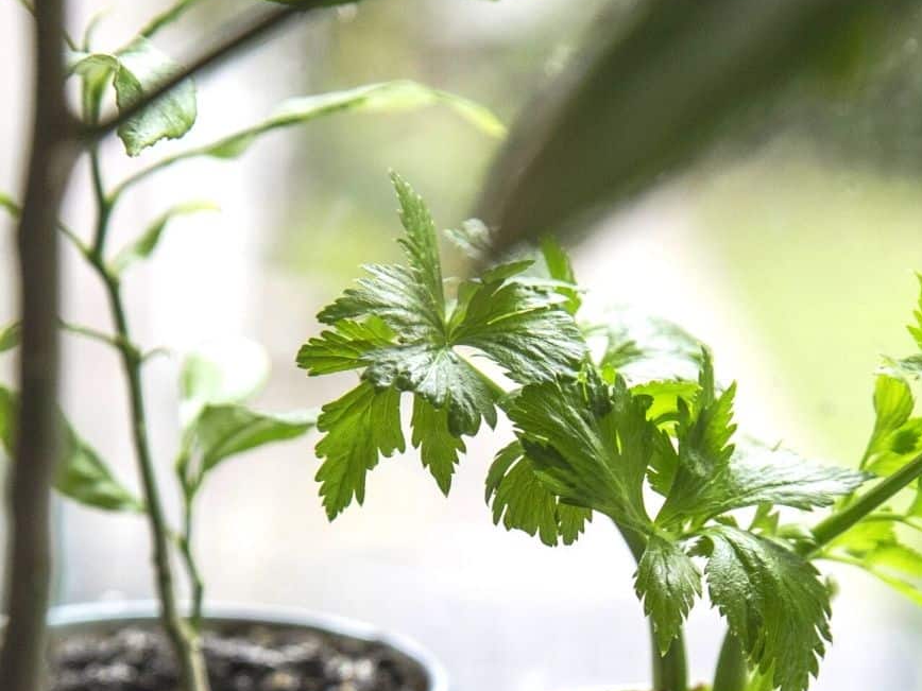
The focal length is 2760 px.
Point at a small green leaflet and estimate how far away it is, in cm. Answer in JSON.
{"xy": [341, 104], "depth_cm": 61.9}
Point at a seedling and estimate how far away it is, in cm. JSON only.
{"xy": [727, 508], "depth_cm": 55.0}
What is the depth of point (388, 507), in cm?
79.2
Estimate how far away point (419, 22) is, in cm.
73.6
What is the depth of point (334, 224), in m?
0.768
